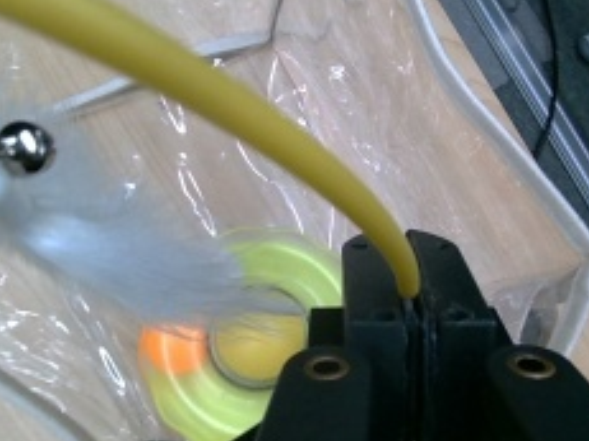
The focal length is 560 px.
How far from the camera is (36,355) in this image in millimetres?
344

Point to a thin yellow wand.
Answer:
(128, 52)

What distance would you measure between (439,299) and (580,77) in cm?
140.2

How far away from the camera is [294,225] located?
39.1 cm

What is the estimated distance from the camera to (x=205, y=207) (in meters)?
0.382

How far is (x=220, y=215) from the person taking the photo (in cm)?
38.3

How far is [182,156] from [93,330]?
12.6 cm

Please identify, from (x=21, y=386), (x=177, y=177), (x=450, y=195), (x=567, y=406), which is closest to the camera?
(x=567, y=406)

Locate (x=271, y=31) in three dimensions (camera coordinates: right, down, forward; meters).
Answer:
(-0.016, -0.140, 0.420)

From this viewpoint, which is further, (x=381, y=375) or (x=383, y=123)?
(x=383, y=123)

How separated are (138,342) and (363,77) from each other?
25.0 cm

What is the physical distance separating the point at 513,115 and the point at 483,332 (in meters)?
1.256

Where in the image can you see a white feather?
[105,238]

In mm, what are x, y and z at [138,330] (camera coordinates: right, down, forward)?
(-96, 69, 356)

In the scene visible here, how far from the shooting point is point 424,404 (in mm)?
81

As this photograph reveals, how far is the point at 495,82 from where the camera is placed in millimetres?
1228

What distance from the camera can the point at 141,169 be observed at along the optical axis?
0.380 meters

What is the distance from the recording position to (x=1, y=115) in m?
0.373
